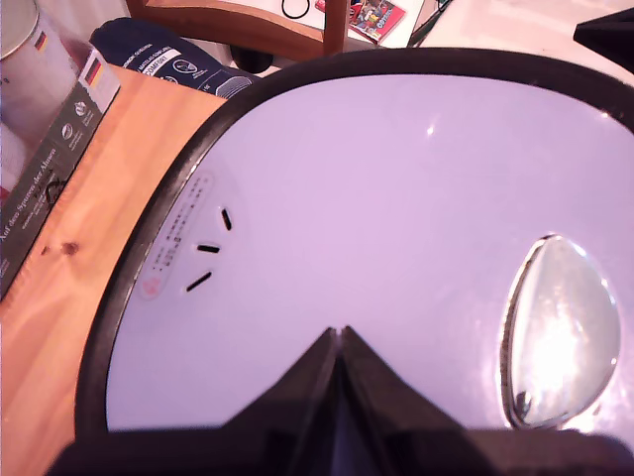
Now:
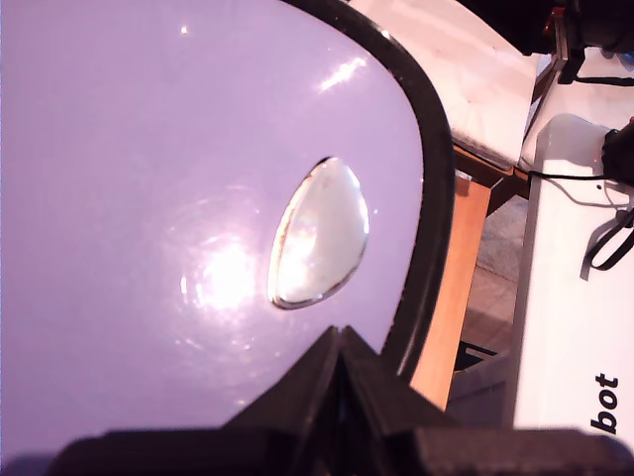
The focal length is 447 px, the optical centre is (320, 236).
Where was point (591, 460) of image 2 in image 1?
on the gripper
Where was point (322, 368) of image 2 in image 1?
on the gripper
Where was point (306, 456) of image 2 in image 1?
on the gripper
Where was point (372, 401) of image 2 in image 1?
on the gripper
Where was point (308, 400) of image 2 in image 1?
on the gripper
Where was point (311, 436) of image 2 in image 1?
on the gripper
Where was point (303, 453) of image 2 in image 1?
on the gripper
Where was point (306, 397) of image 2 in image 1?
on the gripper
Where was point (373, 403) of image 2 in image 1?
on the gripper
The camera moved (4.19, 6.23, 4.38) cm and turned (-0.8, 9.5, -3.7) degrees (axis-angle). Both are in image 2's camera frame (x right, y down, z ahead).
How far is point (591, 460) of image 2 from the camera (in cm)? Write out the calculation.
Same point in image 1: it moves with the camera, so can't triangulate
Estimated depth ≈ 5.1 cm
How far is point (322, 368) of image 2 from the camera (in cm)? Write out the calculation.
Same point in image 1: it moves with the camera, so can't triangulate
Estimated depth ≈ 10.3 cm
